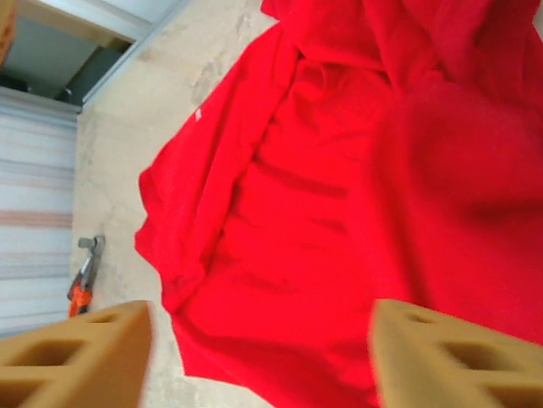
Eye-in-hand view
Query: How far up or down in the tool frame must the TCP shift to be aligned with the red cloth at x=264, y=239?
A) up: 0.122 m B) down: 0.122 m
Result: B
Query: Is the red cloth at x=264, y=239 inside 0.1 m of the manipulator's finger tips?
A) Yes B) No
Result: B
